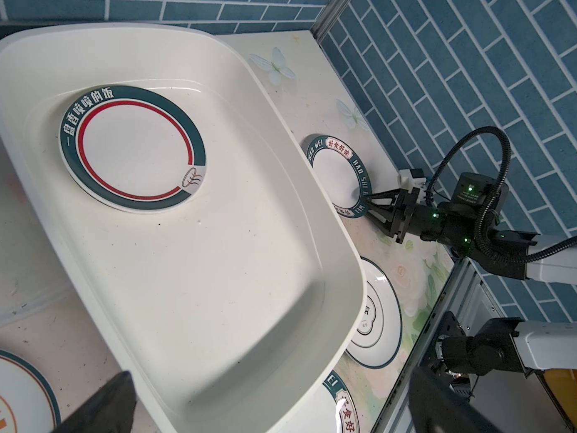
**Question:** You're trying to reach the green-rimmed plate @ x=130, y=140. Move left or right?
**Answer:** Left

**Question:** Give me the range from the camera to the green-rimmed plate @ x=130, y=140. I need it in centimetres. Round it.
**Answer:** 37cm

